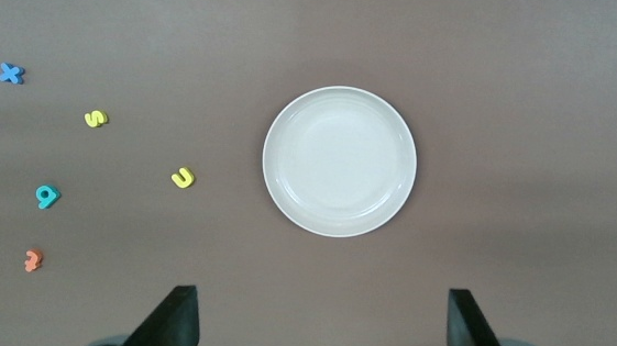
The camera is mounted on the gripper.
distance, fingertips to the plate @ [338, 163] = 40.8 centimeters
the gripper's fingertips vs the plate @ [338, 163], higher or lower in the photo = lower
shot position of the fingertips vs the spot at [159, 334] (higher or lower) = higher
